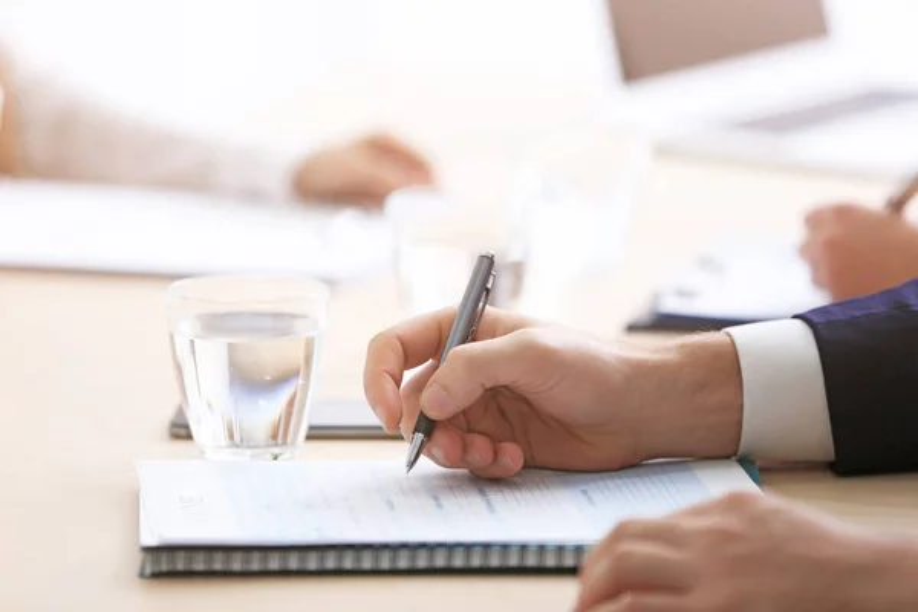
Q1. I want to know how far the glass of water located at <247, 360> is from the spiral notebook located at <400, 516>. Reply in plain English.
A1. About 14.7 cm, straight-line.

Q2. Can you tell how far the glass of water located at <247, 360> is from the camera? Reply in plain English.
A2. 106.3 cm or so.

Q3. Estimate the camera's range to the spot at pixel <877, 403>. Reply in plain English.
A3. That's 106.0 cm.

